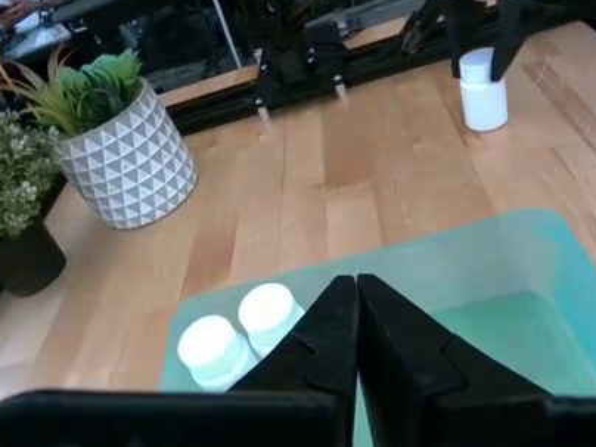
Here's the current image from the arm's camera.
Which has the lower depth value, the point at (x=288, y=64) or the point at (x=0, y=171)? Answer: point at (x=0, y=171)
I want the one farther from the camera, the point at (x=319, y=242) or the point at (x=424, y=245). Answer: point at (x=319, y=242)
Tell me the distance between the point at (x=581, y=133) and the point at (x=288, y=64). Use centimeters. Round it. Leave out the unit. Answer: 35
